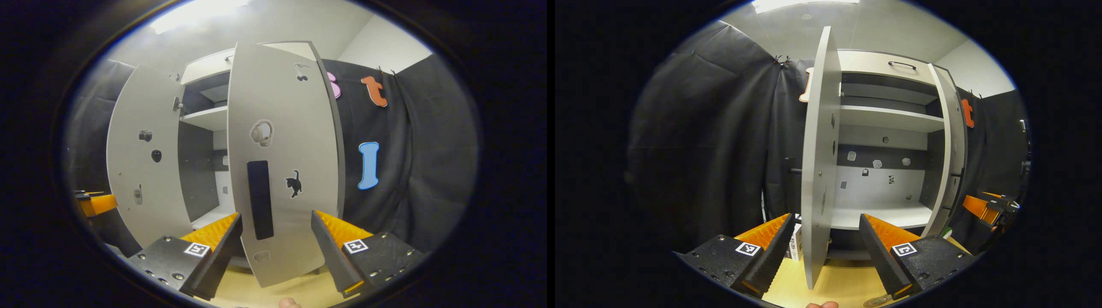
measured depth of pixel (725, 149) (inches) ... 17.2
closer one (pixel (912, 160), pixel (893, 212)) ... pixel (893, 212)
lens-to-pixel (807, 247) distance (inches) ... 6.0
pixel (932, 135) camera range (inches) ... 21.5
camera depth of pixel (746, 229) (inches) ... 21.1
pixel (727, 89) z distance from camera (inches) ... 14.7
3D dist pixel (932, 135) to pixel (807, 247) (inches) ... 29.1
